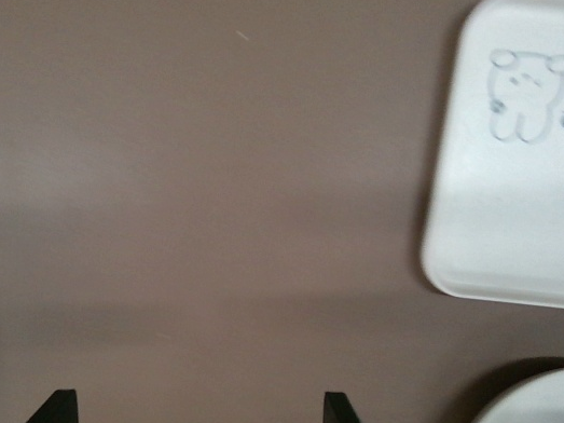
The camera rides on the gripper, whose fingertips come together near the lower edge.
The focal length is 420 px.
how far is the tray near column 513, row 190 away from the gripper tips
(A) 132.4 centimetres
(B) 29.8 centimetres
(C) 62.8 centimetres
(B) 29.8 centimetres
